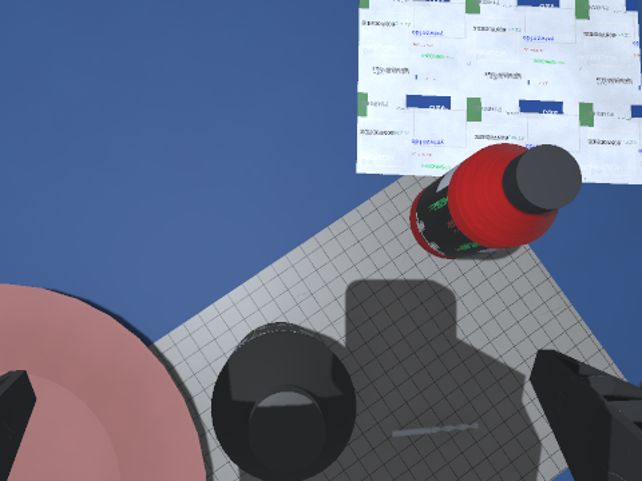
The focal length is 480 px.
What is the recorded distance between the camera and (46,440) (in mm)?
298

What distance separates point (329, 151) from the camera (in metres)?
0.344

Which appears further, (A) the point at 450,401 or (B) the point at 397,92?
(B) the point at 397,92

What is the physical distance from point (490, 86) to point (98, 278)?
310 mm

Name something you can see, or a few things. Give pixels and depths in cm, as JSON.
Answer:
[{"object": "bottle", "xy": [284, 408], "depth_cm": 18.6}]

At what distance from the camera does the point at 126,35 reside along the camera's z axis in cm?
33.8

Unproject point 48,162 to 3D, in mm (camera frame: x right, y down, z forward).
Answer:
(-189, -54, 322)

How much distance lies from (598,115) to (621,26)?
0.073 meters

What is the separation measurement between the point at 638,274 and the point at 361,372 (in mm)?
208

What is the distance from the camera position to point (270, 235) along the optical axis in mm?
333

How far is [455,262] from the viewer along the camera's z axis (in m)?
0.344

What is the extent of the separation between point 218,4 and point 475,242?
0.814 feet

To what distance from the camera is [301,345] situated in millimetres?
225

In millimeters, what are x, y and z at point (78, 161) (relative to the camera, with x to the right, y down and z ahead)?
(-169, -56, 325)

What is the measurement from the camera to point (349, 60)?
13.90 inches

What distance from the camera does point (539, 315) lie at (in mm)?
345
